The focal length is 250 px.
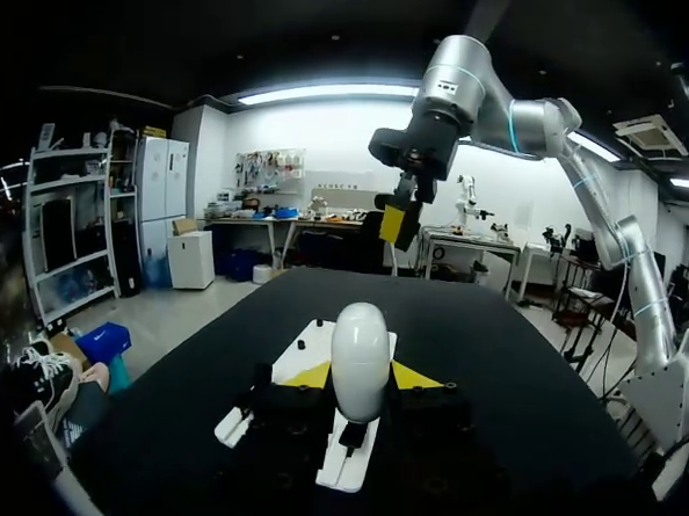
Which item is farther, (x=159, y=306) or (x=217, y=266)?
(x=217, y=266)

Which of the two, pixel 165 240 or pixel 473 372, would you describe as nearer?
pixel 473 372

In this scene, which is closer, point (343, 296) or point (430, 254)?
point (343, 296)

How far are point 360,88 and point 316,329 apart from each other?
9.635ft

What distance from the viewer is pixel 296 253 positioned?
115.00 inches

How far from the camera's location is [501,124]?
280mm

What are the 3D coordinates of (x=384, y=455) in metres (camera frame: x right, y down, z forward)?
(0.035, 0.193, 0.180)

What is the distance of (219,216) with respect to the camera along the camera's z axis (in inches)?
119.67

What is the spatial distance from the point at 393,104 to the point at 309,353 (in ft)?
11.109

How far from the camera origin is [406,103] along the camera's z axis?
2767 millimetres

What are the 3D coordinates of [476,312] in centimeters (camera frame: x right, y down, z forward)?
(31.8, 13.1, 52.2)

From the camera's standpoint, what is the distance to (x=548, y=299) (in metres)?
2.613

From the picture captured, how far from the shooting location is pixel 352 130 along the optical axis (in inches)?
117.21

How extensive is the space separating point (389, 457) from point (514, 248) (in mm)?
2474

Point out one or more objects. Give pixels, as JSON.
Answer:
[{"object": "white earbud case", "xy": [360, 360]}]

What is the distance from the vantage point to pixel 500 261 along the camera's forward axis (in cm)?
275.1

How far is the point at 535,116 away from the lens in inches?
9.29

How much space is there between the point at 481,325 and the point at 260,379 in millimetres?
452
